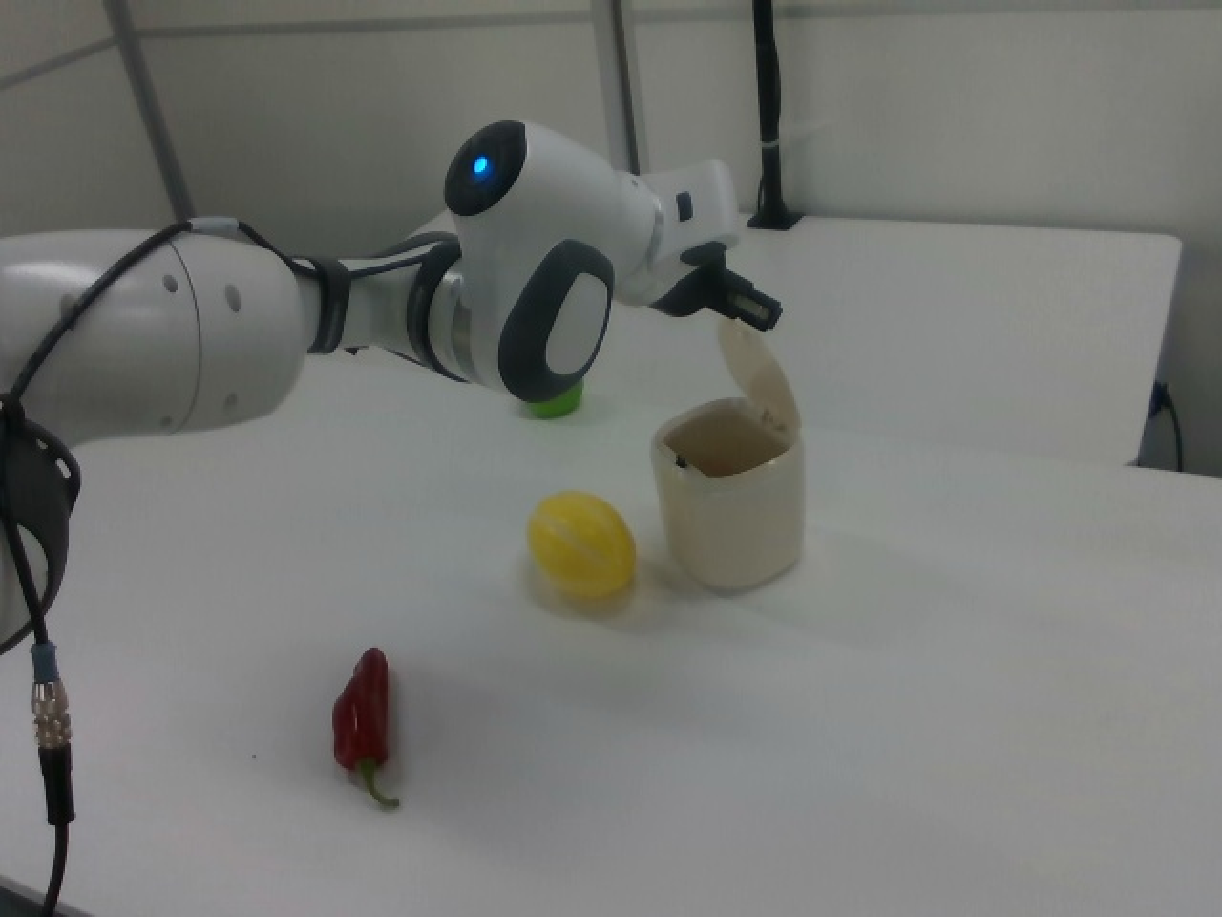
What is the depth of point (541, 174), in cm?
73.2
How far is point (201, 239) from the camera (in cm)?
60.7
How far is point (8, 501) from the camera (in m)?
0.498
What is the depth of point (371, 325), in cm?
80.6
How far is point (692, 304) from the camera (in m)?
0.892
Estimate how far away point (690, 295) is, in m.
0.881
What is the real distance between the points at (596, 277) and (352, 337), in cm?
17.4
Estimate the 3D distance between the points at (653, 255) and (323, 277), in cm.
22.8
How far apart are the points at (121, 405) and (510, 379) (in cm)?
26.4
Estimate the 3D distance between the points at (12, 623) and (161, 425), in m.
0.131
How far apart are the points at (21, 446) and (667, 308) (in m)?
0.496
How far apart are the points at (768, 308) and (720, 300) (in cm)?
3.9
